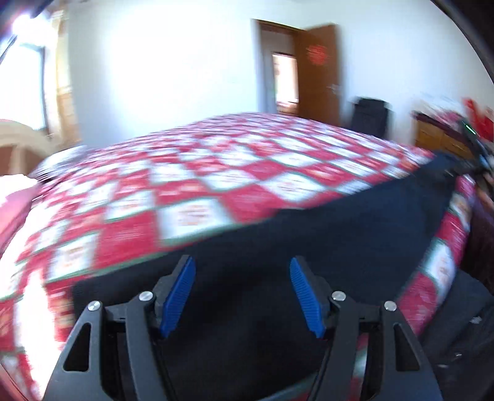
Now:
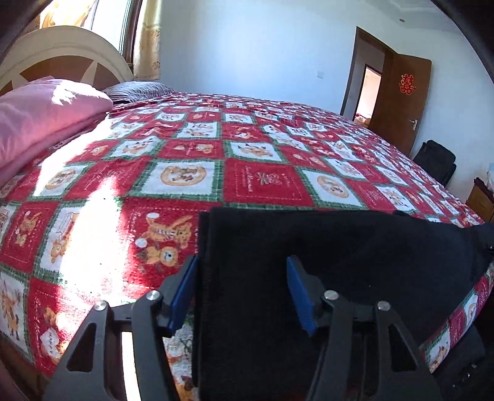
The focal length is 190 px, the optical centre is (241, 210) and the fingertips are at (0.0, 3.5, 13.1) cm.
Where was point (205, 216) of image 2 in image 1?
[73, 291]
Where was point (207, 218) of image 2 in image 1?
[73, 292]
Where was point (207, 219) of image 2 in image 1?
[73, 293]
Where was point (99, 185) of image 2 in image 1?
[29, 280]
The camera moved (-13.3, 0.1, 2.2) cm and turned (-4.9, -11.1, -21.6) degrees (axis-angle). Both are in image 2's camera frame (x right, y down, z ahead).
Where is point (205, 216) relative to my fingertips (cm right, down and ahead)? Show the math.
Match in image 1: (73, 291)
Lens distortion: too large to triangulate
Depth ~ 14.7 cm
Right of the camera = (x - centre x) * depth / focal length = (205 - 241) * 14.7 / 190 = -2.8 cm
Down from the camera = (y - centre y) * depth / focal length = (216 - 210) * 14.7 / 190 = 0.5 cm
Offset = (right, down, depth) - fingertips = (-2.8, 0.5, 14.7) - (0.0, 3.5, 13.1) = (-2.8, -3.0, 1.6) cm
Between the fingers? no
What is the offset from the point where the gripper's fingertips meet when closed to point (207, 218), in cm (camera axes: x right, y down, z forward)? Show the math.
Match in image 1: (73, 292)
Lens distortion: too large to triangulate
Depth ~ 14.3 cm
Right of the camera = (x - centre x) * depth / focal length = (207 - 241) * 14.3 / 190 = -2.6 cm
Down from the camera = (y - centre y) * depth / focal length = (218 - 210) * 14.3 / 190 = 0.6 cm
Offset = (right, down, depth) - fingertips = (-2.6, 0.6, 14.3) - (0.0, 3.5, 13.1) = (-2.6, -2.9, 1.2) cm
Between the fingers? no
